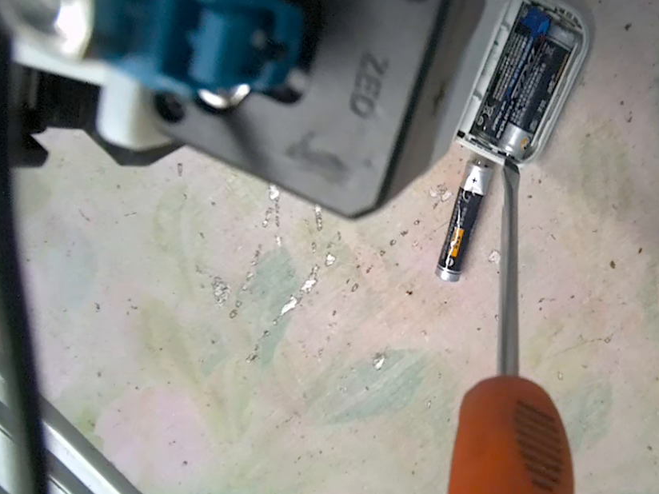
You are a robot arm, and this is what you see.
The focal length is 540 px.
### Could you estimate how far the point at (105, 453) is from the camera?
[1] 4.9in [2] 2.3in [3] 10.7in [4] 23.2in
3

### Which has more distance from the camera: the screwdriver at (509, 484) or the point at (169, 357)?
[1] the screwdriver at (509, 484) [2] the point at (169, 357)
2

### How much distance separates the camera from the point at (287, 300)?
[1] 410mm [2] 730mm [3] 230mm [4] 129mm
3

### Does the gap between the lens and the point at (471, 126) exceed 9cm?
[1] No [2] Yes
2

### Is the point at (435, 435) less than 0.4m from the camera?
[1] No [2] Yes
2

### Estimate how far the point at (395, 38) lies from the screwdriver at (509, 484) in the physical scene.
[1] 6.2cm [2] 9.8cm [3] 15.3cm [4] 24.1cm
1

